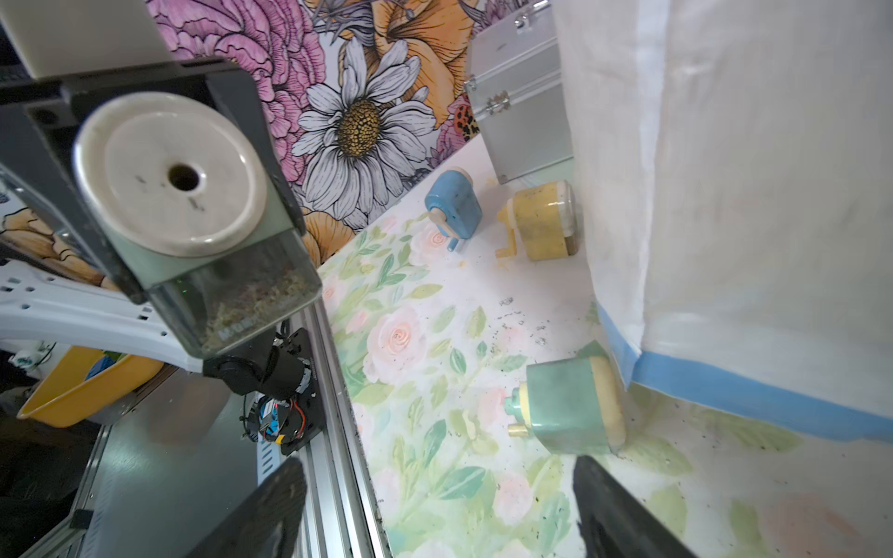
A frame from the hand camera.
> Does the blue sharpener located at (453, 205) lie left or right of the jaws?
right
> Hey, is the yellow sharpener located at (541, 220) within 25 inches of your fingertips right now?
yes
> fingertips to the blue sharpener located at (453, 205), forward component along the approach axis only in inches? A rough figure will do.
around 15 inches
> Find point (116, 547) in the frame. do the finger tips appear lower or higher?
higher
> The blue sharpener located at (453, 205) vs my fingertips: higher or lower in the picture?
higher
